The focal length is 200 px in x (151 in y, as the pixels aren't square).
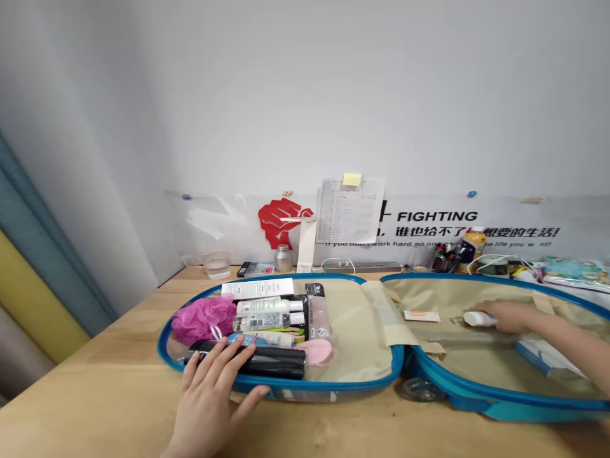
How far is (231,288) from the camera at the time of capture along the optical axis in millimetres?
474

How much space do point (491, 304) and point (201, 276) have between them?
0.849 metres

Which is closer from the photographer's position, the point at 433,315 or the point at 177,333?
the point at 177,333

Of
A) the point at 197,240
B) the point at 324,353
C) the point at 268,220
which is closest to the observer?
the point at 324,353

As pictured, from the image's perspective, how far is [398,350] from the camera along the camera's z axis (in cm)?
29.9

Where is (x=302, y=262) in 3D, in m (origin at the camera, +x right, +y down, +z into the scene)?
(-0.009, 0.164, 0.725)

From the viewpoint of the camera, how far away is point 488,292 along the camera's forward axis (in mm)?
508

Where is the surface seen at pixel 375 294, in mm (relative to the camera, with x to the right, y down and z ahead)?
(152, 188, 428)

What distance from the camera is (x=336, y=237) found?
2.454 feet

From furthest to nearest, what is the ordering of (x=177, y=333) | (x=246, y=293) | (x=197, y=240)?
(x=197, y=240), (x=246, y=293), (x=177, y=333)

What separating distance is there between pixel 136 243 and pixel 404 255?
921 millimetres

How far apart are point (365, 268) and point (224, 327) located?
55.7cm

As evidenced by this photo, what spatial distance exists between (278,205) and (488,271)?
76.2cm

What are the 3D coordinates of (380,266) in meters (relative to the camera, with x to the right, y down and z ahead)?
(0.292, 0.192, 0.773)

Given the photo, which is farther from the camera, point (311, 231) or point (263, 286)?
point (311, 231)

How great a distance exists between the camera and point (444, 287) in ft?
1.765

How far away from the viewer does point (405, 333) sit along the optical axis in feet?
1.067

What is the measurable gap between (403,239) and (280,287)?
0.533 meters

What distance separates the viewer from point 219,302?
408 mm

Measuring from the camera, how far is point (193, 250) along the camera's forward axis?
2.703 ft

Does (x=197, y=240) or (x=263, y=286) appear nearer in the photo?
(x=263, y=286)

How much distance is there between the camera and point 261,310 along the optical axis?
422 millimetres

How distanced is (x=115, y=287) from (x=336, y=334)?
2.398 ft
